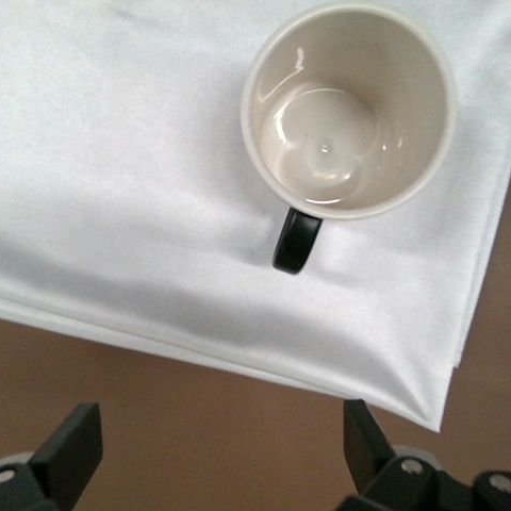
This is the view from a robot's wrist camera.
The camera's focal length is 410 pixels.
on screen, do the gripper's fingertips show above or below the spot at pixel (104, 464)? above
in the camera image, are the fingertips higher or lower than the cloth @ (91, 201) lower
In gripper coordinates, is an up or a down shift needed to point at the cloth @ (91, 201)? up
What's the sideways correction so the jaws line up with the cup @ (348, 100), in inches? right by 2.9 inches
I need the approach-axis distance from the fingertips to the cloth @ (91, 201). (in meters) around 0.117 meters
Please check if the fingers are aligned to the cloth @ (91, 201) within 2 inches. nope
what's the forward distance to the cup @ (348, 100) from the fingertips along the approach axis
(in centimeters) around 11.2 centimeters
